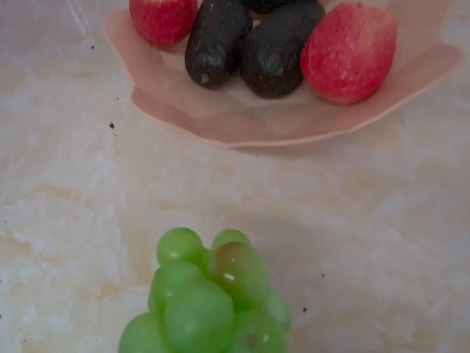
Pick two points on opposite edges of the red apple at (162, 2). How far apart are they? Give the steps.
Real size ~ 5.1 cm
Opposite edges: (129, 2), (197, 2)
Size in the image = 197 - 129 = 68 px
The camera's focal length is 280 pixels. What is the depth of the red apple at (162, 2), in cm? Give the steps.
Depth = focal length * real size / size in the image = 280 * 5.1 / 68 = 21.0 cm
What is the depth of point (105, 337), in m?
0.193
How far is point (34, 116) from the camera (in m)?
0.291
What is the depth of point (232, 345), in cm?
7.3
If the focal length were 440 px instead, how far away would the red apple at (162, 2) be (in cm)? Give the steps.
Depth = focal length * real size / size in the image = 440 * 5.1 / 68 = 33.0 cm
